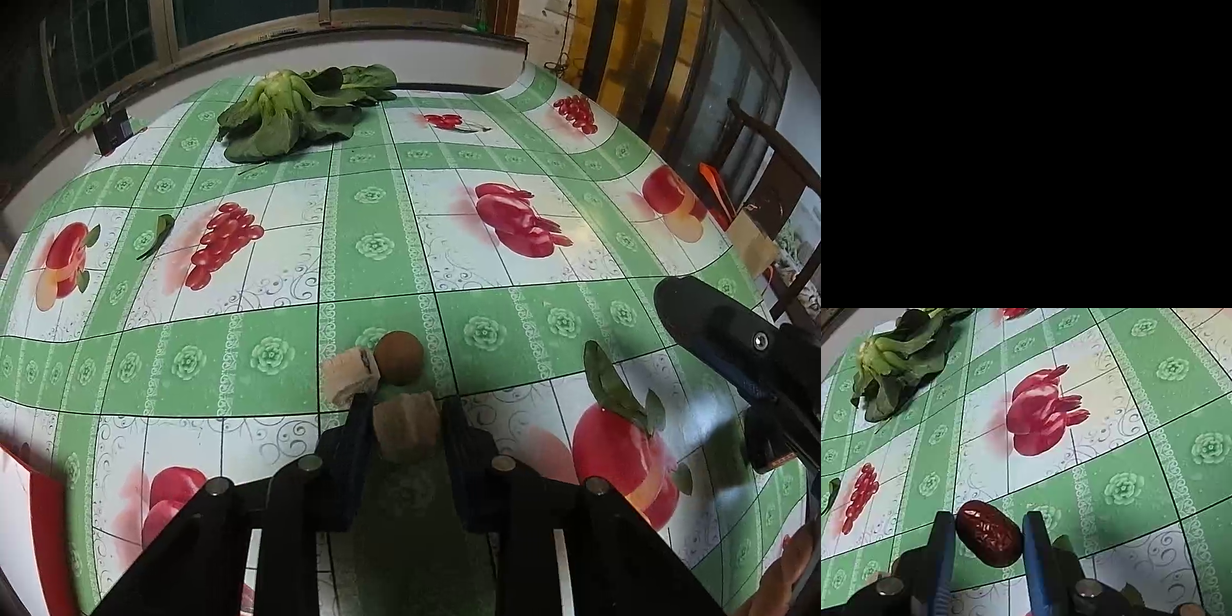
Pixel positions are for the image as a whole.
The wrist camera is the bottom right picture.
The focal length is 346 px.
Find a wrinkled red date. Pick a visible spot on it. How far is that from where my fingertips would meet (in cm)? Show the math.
Where the fingertips would meet: at (988, 531), depth ≈ 12.9 cm
Wrinkled red date: at (990, 535), depth ≈ 11.3 cm
Ahead = object depth − fingertip depth = 11.3 − 12.9 = -1.6 cm
Right of the fingertips ≈ 0.0 cm
Down from the fingertips ≈ -0.3 cm
Total distance = √(ahead² + right² + down²) = √((-1.6)² + 0.0² + (-0.3)²) = 1.6 cm
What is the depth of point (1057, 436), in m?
0.218
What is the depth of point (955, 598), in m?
0.186
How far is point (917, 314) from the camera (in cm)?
43.7
